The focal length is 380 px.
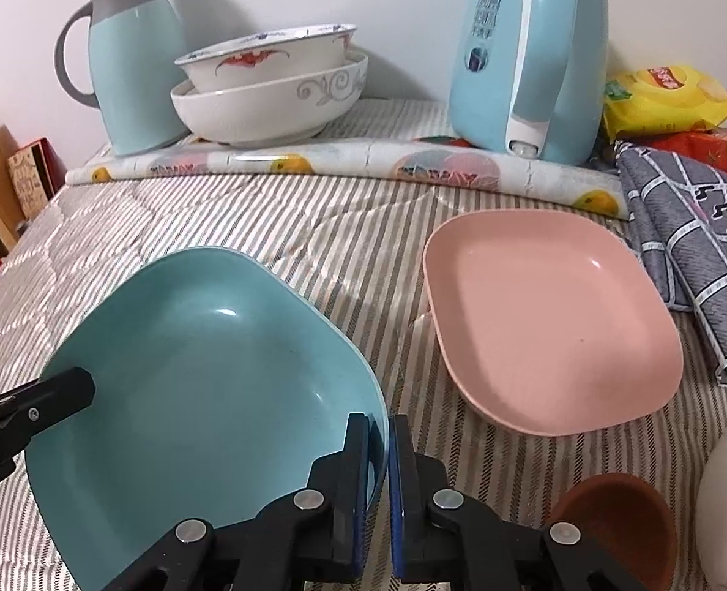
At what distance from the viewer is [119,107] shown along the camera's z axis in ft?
1.074

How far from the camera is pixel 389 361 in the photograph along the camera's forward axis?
194 millimetres

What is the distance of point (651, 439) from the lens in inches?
5.87

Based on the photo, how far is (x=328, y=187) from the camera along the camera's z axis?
0.293 metres

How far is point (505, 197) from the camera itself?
0.276 meters

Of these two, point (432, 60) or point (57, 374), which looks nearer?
point (57, 374)

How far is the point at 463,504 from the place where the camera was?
0.071m

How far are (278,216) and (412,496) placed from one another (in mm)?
237

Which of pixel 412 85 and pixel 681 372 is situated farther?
pixel 412 85

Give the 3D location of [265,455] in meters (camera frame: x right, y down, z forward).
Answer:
(-0.041, 0.065, 0.140)

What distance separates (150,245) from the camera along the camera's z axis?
0.270 m

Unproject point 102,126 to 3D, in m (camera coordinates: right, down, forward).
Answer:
(-0.462, -0.310, 0.501)

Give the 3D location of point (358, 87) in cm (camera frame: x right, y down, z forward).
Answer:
(-0.6, -19.4, 31.3)

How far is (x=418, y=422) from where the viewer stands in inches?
6.75

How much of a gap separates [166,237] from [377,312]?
0.187m

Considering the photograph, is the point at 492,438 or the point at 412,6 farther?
the point at 412,6

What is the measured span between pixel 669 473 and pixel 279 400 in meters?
0.206

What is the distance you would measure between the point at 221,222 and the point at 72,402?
187 millimetres

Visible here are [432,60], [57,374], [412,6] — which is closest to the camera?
[57,374]

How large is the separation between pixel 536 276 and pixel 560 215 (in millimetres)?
44

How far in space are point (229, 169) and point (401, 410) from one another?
0.841 ft

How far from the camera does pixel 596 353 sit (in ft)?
0.612

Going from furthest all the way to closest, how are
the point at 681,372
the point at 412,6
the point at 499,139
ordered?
the point at 412,6
the point at 499,139
the point at 681,372
